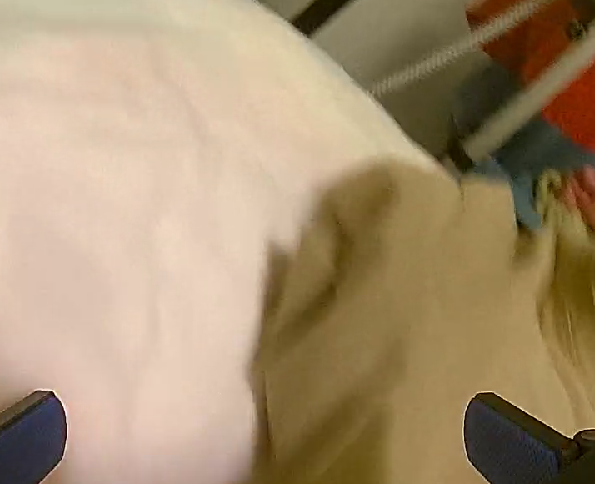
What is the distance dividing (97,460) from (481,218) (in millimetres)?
257

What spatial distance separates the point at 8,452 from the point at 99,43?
213 millimetres

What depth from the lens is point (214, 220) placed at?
9.94 inches

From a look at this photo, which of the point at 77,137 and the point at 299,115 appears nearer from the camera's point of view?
the point at 77,137

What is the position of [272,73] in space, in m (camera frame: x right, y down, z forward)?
(-0.014, -0.097, 0.352)

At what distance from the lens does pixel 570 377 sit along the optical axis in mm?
356

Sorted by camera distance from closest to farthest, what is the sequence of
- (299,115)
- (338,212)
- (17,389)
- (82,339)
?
(17,389), (82,339), (338,212), (299,115)

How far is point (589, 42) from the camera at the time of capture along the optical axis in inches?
30.70

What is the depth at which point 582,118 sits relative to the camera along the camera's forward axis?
98.3 centimetres

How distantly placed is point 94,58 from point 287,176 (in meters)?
0.107

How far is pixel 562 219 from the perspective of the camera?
1161 mm

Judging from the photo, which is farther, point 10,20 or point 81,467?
point 10,20

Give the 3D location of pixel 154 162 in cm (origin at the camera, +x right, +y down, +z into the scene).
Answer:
(-5.8, -3.2, 24.7)

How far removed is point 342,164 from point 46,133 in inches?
6.70

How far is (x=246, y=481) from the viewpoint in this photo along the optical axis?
0.193 meters

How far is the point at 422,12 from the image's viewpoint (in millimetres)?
1376

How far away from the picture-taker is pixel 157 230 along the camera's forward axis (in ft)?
0.745

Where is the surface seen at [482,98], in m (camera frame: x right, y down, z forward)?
(0.349, -0.269, 1.117)

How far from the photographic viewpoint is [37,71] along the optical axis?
231mm

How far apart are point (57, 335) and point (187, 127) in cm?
12.9

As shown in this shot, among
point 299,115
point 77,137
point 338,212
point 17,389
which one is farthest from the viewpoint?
point 299,115

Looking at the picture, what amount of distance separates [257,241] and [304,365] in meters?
0.066

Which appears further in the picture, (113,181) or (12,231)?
(113,181)
